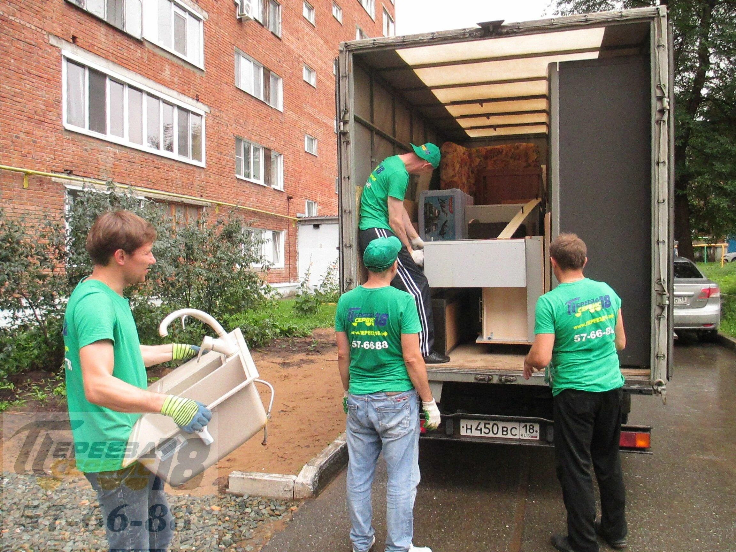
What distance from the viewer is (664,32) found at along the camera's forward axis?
365cm

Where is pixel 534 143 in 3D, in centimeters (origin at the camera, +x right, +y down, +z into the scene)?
(235, -187, 809)

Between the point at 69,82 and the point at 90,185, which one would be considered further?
the point at 69,82

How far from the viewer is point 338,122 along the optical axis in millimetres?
4477

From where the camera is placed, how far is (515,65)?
19.0ft

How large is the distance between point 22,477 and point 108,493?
2550mm

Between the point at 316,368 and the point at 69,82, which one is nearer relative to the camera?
the point at 316,368

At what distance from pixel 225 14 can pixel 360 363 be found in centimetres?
1696

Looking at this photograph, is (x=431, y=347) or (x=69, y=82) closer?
(x=431, y=347)

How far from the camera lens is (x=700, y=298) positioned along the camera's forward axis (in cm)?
989

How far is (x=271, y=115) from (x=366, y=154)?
15.7 m

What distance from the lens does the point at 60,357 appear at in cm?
653

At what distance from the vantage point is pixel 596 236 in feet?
12.8

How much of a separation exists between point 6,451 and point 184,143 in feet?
39.5

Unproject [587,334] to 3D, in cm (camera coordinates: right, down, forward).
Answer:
(119, 32, 311)

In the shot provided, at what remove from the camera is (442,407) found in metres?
4.27

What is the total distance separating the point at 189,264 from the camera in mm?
7973

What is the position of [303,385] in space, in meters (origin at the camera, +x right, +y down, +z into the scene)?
(-0.81, 1.39, 7.25)

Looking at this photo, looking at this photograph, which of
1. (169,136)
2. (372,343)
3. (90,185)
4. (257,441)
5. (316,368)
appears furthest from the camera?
(169,136)

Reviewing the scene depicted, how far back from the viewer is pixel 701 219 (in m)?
15.4

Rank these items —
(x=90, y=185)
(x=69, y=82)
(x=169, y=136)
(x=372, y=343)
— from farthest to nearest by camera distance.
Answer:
(x=169, y=136)
(x=69, y=82)
(x=90, y=185)
(x=372, y=343)

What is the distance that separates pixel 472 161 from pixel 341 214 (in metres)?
3.66

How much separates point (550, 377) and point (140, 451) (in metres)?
2.34
